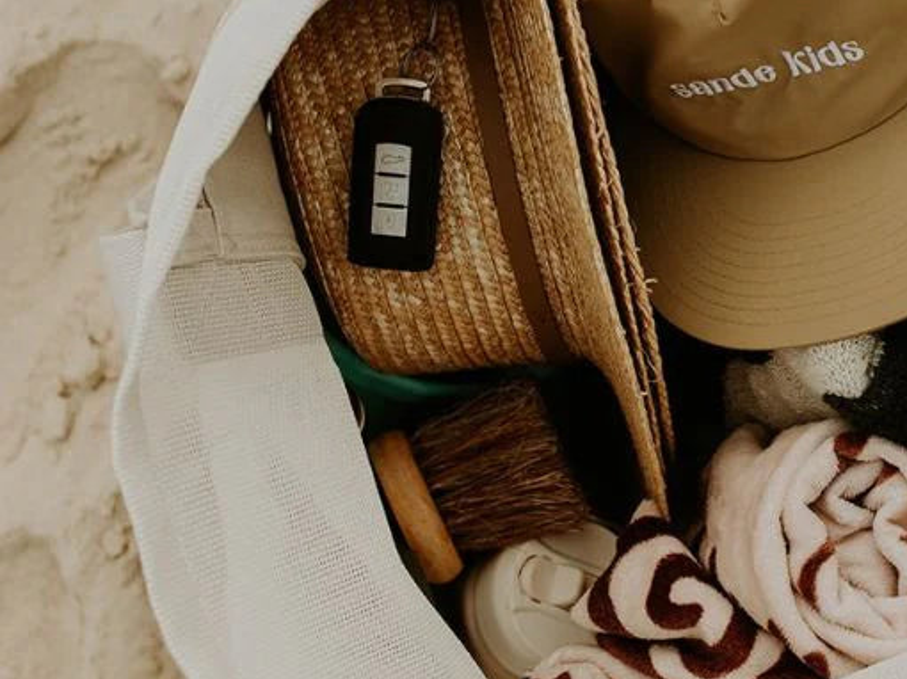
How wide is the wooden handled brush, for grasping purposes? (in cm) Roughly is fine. Approx. 6 cm.
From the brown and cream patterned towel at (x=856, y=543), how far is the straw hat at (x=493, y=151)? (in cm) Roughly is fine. Approx. 21 cm.
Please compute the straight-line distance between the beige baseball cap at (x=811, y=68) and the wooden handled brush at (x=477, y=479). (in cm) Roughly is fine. Approx. 23 cm.
